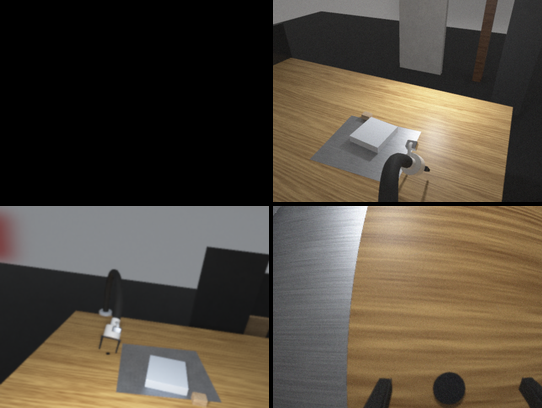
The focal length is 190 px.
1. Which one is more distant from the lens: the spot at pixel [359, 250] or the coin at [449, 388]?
The spot at pixel [359, 250] is further away.
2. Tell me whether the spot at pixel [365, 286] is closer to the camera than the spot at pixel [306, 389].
nope
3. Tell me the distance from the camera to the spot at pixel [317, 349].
It's 11.7cm away.
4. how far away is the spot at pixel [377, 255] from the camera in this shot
Roughly 15.0cm.
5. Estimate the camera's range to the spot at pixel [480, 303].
13.7cm.
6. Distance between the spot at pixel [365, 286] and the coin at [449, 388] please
Just about 9.0cm.
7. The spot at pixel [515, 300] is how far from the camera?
About 14.0cm from the camera.
